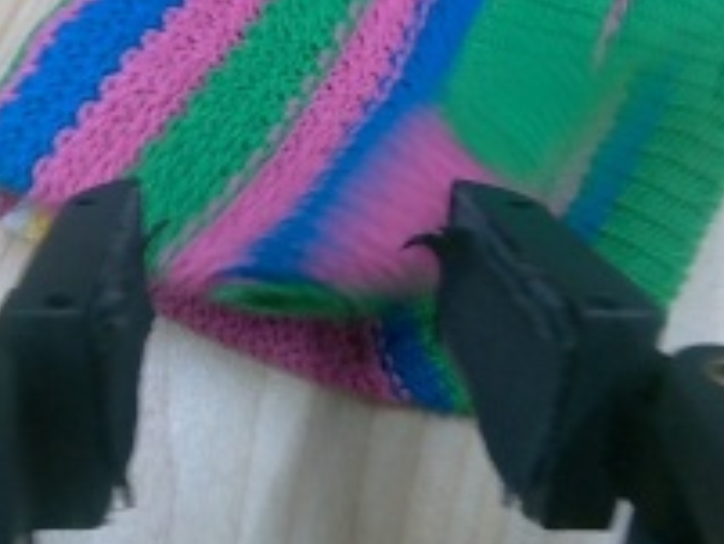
Quick one: depth of the surface at (279, 362)?
0.142 metres
Quick one: depth of the surface at (63, 48)?
0.140 metres
Quick one: depth of the surface at (534, 470)?
0.085 metres
Quick one: depth of the surface at (581, 336)?
0.077 metres
